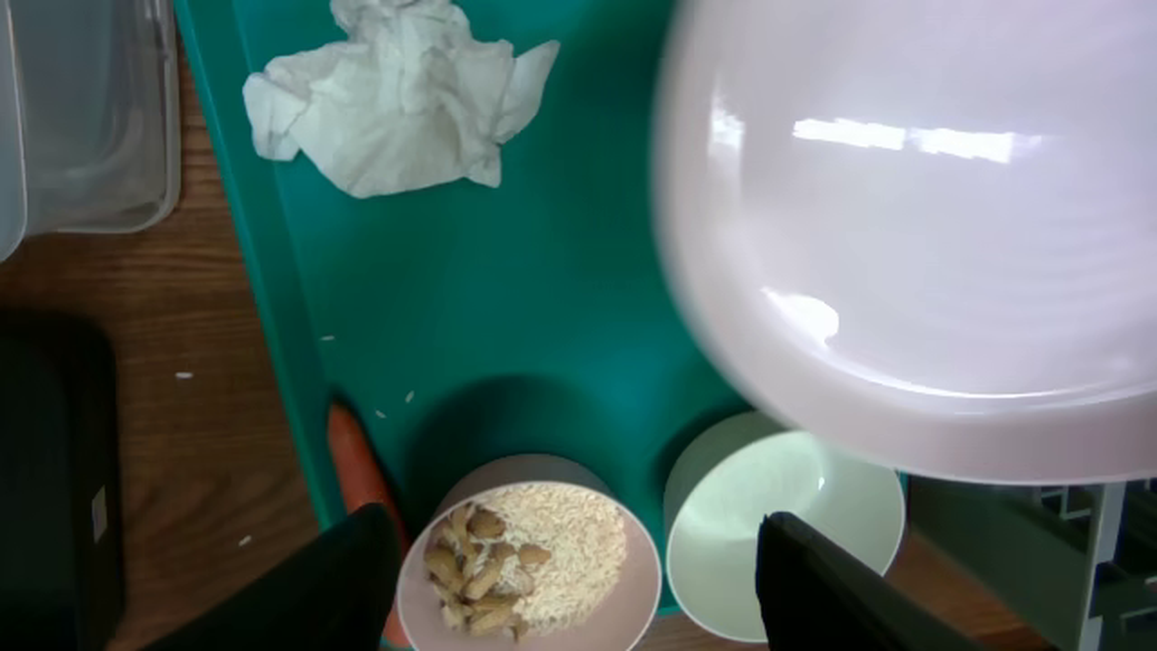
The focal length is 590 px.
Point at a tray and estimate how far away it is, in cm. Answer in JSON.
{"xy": [463, 299], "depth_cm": 26.8}
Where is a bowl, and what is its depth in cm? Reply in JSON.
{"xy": [752, 471], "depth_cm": 30.0}
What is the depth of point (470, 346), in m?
0.28
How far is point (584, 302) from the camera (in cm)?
27.6
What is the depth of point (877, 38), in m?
0.12
